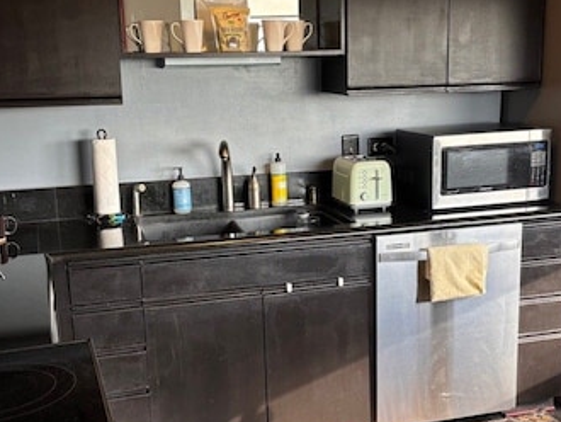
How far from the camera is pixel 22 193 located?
3448mm

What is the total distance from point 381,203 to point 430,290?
46 centimetres

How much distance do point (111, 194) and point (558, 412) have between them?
2.17 m

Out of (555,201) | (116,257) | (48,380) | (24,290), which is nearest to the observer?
(48,380)

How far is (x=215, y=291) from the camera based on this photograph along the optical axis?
3040mm

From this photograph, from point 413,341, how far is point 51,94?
5.61 ft

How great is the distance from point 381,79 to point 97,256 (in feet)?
4.58

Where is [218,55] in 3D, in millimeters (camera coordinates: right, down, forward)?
(-244, -613, 3262)

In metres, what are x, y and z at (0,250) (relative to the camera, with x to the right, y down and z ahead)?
(-1.02, 0.15, 3.01)

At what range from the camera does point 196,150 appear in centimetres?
362

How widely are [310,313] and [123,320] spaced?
71 centimetres

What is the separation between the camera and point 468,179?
343 cm

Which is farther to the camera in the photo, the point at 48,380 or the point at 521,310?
the point at 521,310

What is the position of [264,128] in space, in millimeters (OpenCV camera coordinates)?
(-71, -369, 3684)

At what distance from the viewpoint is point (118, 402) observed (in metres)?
2.99

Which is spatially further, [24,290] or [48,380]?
[24,290]

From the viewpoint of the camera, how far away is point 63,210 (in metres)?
3.50

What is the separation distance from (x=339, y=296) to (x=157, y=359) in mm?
740

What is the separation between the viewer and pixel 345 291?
10.5 feet

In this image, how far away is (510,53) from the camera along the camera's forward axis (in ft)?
11.7

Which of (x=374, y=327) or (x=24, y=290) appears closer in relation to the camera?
(x=24, y=290)

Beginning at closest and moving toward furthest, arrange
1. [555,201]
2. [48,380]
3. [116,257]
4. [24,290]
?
[48,380]
[24,290]
[116,257]
[555,201]

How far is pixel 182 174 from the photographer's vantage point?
3.60m
